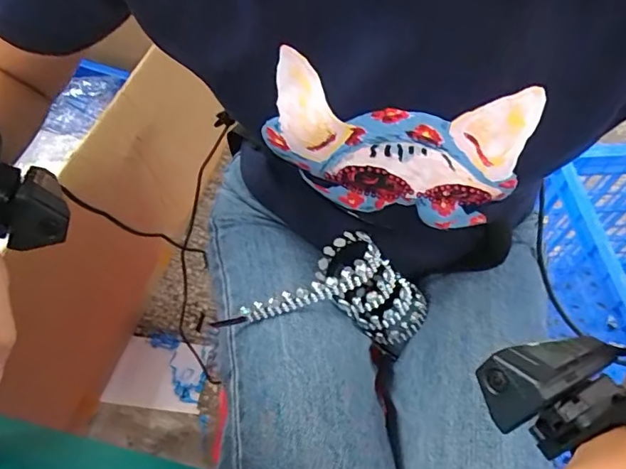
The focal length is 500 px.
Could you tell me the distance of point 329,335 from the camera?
1.250 ft

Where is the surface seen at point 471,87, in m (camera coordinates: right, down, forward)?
(0.076, -0.070, 0.240)

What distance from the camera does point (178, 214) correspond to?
799 mm

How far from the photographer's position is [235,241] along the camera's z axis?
0.47 m

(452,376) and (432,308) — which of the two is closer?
(452,376)

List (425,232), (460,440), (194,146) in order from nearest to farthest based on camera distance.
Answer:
(460,440) < (425,232) < (194,146)

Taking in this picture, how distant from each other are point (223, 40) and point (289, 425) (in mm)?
234

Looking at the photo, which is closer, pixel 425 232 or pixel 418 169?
pixel 418 169

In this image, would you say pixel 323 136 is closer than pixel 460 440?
Yes

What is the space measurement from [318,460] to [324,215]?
7.73 inches

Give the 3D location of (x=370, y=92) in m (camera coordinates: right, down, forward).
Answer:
(0.030, -0.074, 0.263)

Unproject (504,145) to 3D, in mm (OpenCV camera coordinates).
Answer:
(100, -47, 263)

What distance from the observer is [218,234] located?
48.4 cm

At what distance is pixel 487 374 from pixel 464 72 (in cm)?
13.8

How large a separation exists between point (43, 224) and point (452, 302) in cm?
30.6

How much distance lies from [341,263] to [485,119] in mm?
209

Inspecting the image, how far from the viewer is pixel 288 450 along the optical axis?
0.31 meters

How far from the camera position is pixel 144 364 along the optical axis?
92.3 centimetres

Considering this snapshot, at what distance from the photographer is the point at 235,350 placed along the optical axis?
0.39m

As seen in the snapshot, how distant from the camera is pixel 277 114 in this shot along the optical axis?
0.974ft

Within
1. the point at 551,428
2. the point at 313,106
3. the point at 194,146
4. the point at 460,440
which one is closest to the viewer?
the point at 551,428

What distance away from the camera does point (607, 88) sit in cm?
22.1

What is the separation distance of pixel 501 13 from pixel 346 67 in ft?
0.27
